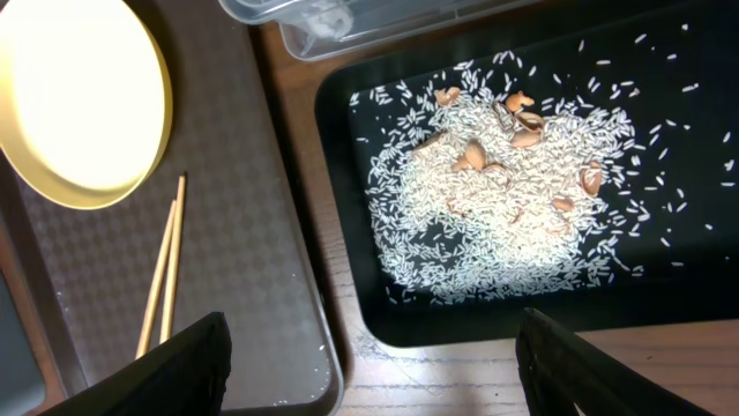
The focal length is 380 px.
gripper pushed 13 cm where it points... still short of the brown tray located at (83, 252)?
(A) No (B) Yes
(B)
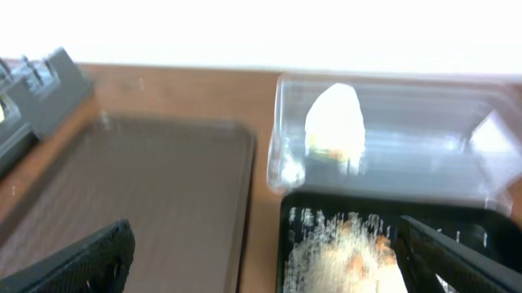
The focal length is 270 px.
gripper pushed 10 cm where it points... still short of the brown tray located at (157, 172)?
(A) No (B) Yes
(B)
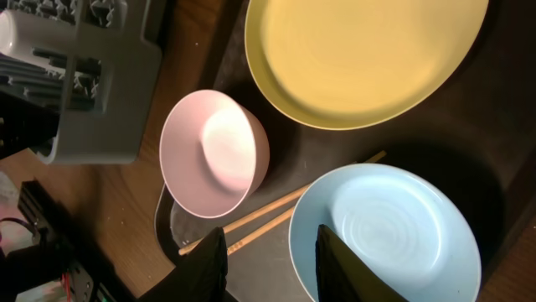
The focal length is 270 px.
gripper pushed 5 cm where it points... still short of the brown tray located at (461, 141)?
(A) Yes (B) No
(A)
